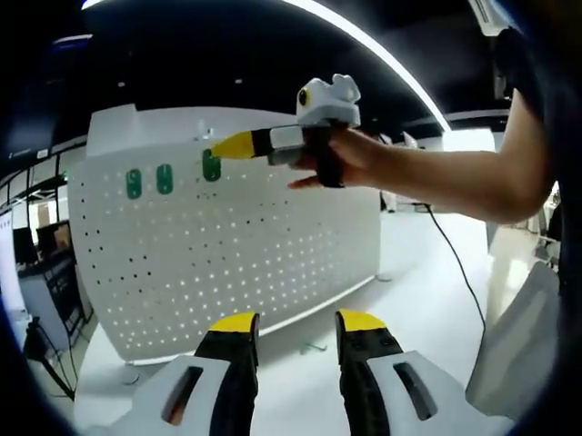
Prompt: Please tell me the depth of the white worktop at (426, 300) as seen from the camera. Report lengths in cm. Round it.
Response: 36

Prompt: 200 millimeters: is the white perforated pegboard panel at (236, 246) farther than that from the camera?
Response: yes

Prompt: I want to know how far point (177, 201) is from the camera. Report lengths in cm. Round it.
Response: 25

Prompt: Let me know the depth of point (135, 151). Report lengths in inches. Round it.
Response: 8

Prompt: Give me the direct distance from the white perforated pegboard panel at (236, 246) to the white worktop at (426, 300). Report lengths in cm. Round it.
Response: 44

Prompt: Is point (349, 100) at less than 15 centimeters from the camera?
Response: no

